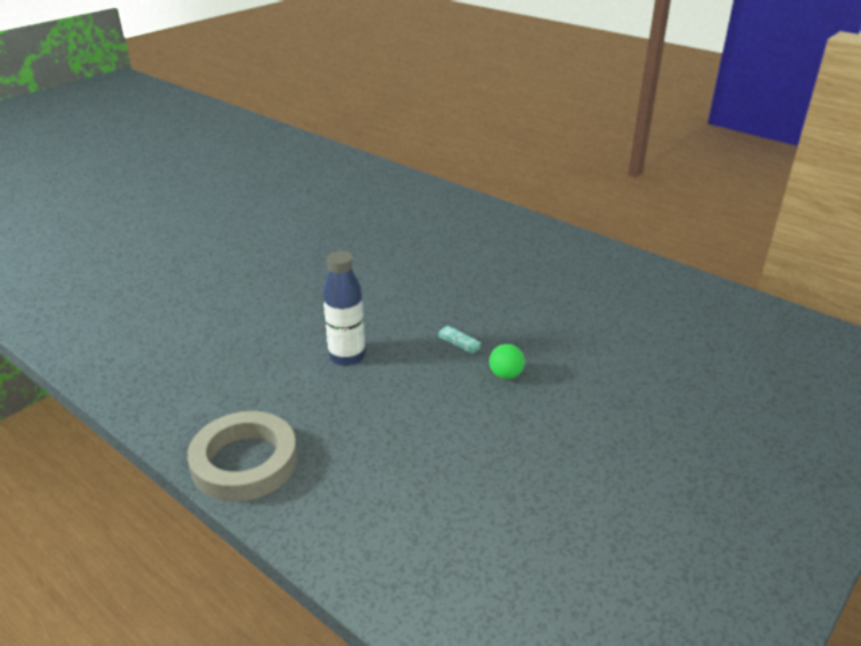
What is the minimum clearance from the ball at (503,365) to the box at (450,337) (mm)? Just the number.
40
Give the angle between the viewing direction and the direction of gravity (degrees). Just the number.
55
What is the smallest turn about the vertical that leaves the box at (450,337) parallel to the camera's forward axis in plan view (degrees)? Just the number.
48
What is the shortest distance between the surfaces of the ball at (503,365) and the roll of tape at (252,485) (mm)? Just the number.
257
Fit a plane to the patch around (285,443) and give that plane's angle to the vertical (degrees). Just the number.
89
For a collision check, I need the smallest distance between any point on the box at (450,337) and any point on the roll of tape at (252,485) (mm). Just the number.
260
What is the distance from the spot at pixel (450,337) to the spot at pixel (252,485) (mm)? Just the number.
345
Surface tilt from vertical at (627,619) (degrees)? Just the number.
90
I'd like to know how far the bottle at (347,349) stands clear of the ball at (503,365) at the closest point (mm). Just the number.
163
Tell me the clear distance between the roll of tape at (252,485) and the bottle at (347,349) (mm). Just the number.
136
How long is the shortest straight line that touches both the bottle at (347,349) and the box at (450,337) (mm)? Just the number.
102
